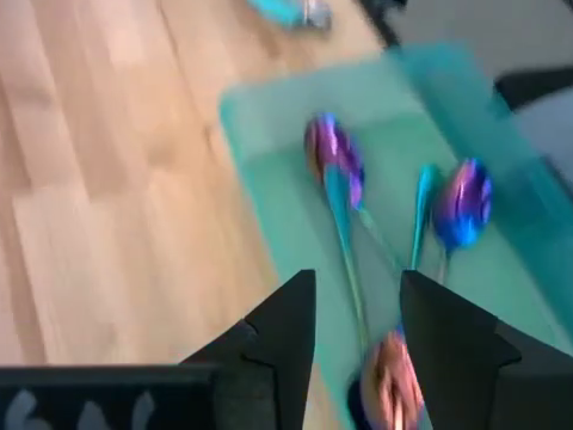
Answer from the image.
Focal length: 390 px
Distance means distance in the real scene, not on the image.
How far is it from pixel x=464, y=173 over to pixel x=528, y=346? 230 millimetres
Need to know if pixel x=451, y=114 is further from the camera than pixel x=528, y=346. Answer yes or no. Yes
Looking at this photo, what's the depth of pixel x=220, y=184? 288 millimetres
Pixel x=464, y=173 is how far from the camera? 265 millimetres
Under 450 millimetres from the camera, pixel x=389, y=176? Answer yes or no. Yes
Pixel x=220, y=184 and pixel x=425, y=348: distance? 226 millimetres
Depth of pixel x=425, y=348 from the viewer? 83 millimetres
